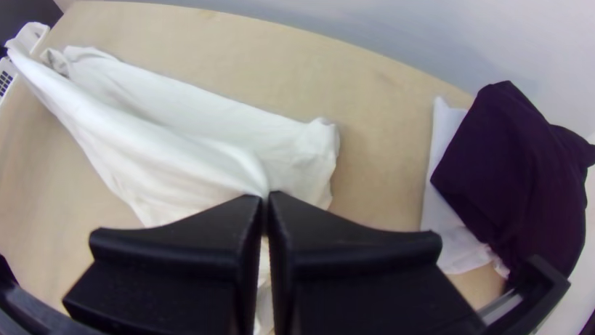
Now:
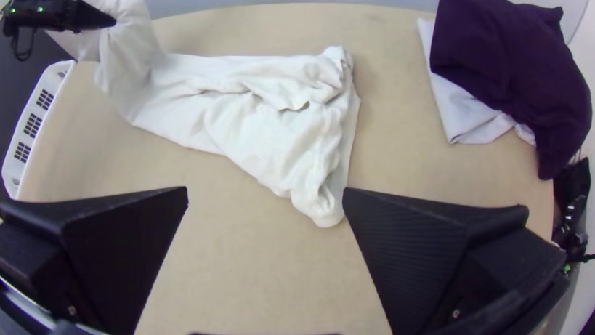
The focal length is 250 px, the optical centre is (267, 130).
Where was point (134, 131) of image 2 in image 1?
[79, 146]
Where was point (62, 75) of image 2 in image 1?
[37, 35]
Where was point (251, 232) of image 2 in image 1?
hidden
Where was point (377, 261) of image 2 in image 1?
on the gripper
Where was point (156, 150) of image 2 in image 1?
[96, 181]
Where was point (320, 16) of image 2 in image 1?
[317, 57]
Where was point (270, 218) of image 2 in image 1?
hidden
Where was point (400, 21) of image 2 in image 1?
[414, 91]
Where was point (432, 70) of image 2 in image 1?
[431, 181]
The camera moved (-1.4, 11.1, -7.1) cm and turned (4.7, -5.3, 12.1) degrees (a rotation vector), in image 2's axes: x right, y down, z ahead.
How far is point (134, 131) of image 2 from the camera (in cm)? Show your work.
Match in image 1: (79, 146)
Lens distortion: too large to triangulate
Depth by eye ~ 40.9 cm
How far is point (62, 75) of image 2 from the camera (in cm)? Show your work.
Match in image 1: (37, 35)
Lens distortion: too large to triangulate
Depth by eye ~ 79.4 cm
